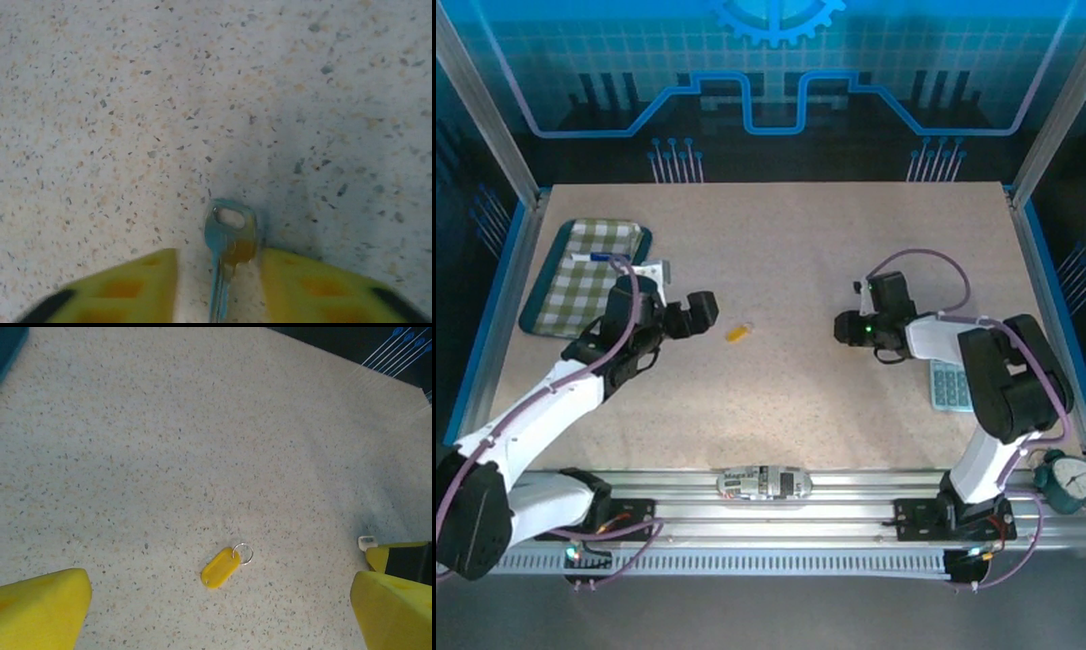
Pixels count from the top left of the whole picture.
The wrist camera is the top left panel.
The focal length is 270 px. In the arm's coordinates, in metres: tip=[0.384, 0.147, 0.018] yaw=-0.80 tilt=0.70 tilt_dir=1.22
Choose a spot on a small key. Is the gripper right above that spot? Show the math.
Small key: pixel (229, 232)
Spot straight below the gripper: (225, 259)
Error right in the picture ≈ 0.002 m
Error up in the picture ≈ 0.011 m
Picture right, in the arm's axes = (cos(yaw), sin(yaw)) = (cos(-0.80), sin(-0.80)) = (0.697, -0.717)
Picture up, in the arm's axes = (-sin(yaw), cos(yaw)) = (0.717, 0.697)
Move = error right × picture right + error up × picture up = 0.002 × (0.697, -0.717) + 0.011 × (0.717, 0.697) = (0.009, 0.006) m
New position = tip + move = (0.384, 0.147) + (0.009, 0.006) = (0.393, 0.153) m
Length of the move = √(0.009² + 0.006²) = 0.011 m
Lined up (within 0.02 m)? 0.011 < 0.02, so yes
